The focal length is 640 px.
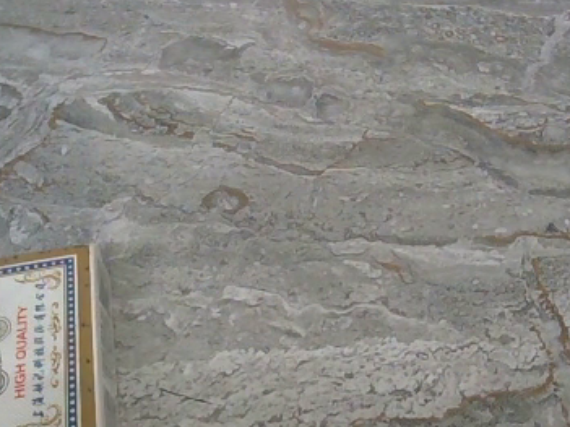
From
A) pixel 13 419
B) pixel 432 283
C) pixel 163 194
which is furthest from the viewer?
pixel 163 194

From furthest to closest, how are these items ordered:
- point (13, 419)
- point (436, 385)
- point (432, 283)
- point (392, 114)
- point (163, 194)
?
point (392, 114) → point (163, 194) → point (432, 283) → point (436, 385) → point (13, 419)

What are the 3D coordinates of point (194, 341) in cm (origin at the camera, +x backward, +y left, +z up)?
(-17.2, 2.5, -3.5)

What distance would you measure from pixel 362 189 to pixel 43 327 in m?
0.11

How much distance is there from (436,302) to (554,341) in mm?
34

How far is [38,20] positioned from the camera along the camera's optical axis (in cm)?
27.0

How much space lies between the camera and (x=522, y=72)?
245mm

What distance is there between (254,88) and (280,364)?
0.371 feet

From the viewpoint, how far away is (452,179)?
209 mm

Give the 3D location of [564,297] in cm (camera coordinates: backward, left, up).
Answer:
(-17.9, -8.1, -2.4)

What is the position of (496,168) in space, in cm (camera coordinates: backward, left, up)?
(-21.2, -7.1, 1.5)

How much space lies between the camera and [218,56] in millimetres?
253

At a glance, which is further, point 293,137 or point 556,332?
point 293,137

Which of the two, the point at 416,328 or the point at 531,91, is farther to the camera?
the point at 531,91

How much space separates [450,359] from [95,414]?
91 millimetres

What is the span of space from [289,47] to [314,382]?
0.14 metres

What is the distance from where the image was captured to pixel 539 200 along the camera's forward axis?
0.667ft

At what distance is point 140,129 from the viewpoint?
0.23 metres

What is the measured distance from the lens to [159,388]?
163mm

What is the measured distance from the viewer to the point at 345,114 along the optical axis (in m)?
0.23

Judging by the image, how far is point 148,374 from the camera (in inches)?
6.52

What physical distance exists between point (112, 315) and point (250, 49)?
0.415 feet
